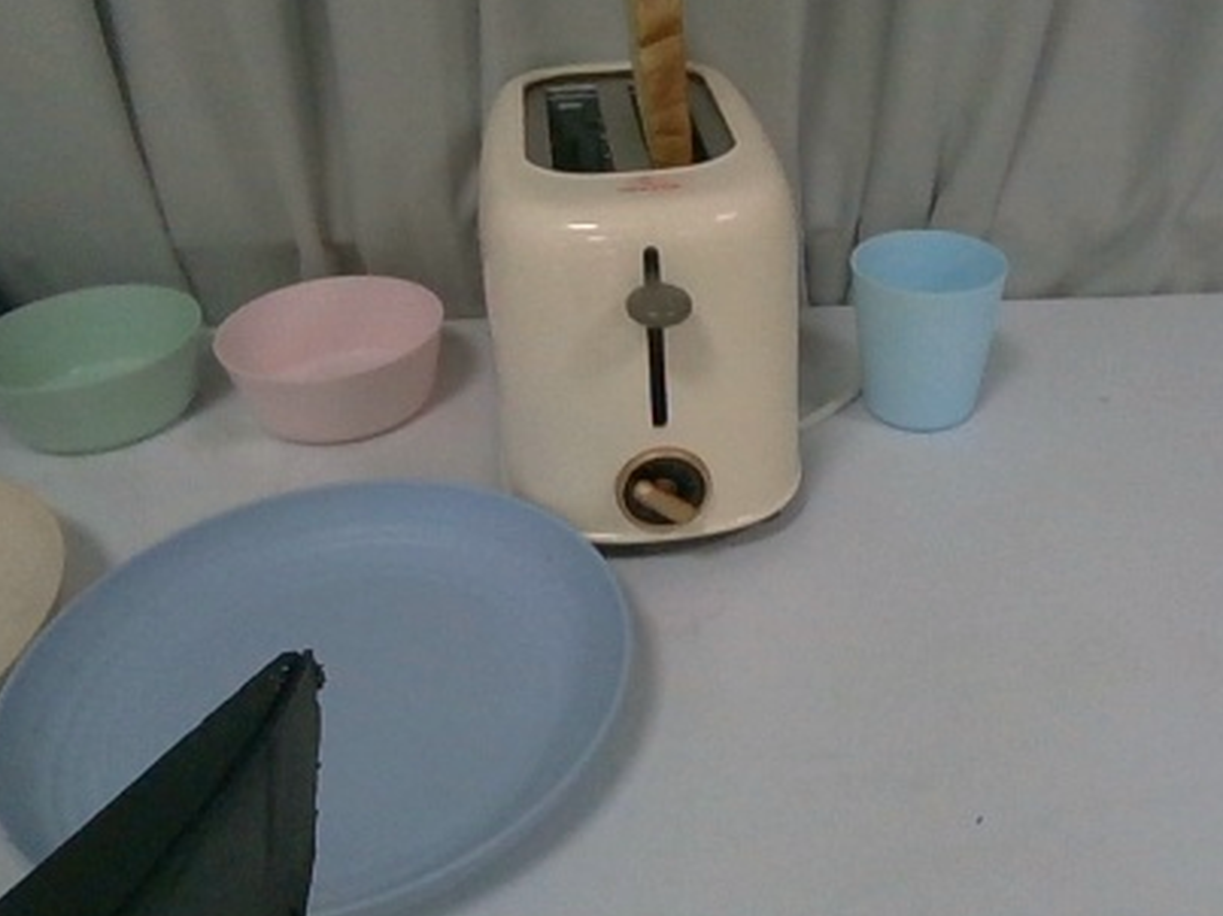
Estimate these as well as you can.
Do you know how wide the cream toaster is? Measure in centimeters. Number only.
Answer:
12.7
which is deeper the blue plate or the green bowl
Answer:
green bowl
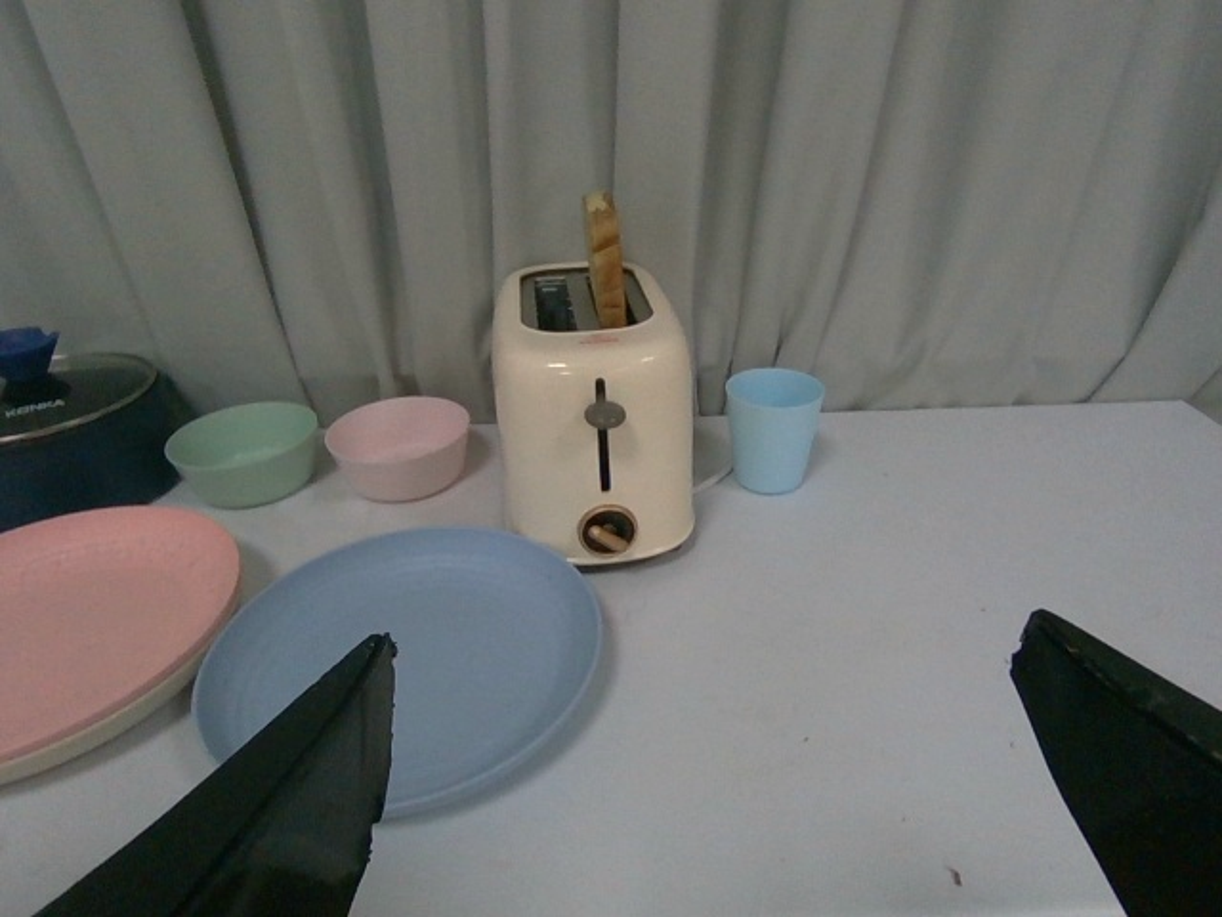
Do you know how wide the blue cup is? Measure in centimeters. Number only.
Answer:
6.4
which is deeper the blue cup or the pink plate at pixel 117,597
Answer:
blue cup
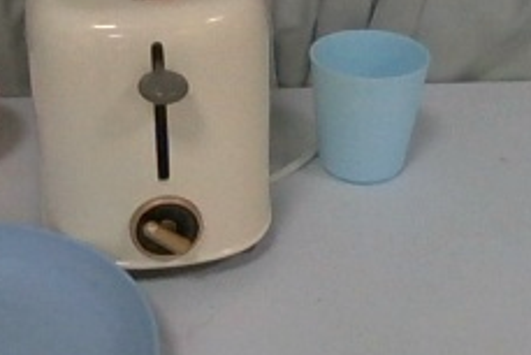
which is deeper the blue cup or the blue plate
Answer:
blue cup
